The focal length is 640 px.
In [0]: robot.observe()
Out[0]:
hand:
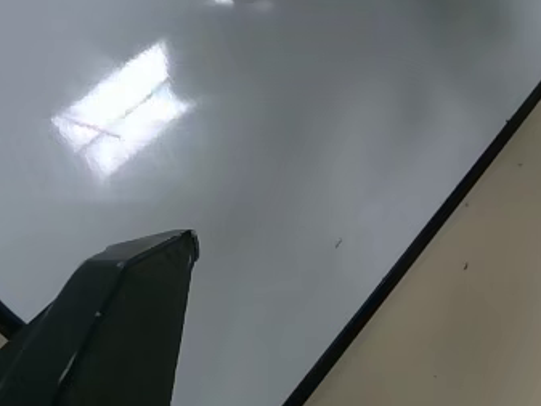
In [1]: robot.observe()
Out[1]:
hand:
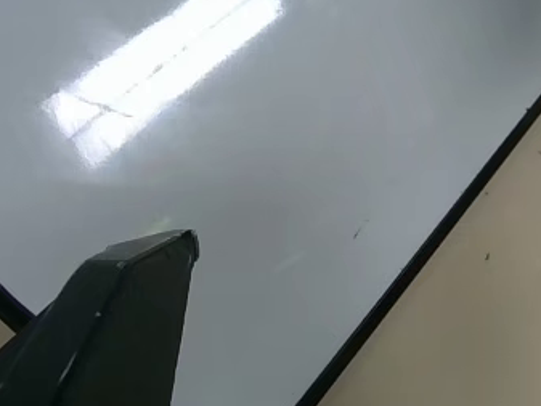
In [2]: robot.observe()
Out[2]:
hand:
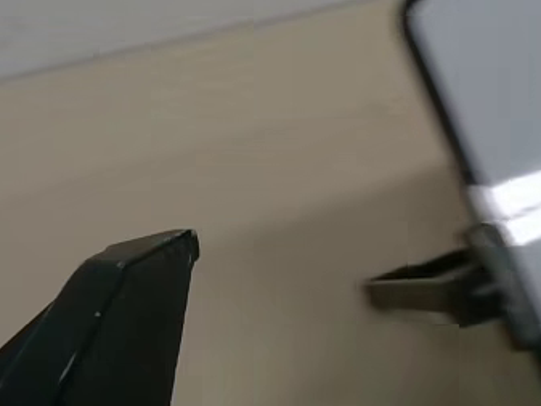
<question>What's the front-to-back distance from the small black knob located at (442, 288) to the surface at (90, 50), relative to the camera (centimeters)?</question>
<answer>15.9</answer>
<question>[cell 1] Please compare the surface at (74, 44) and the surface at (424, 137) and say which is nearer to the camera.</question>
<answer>surface at (74, 44)</answer>
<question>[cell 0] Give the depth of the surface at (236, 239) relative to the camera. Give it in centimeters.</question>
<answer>17.8</answer>
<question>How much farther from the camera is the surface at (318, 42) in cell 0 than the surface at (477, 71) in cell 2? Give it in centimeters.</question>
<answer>3.3</answer>
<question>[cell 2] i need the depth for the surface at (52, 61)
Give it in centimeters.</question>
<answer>31.6</answer>
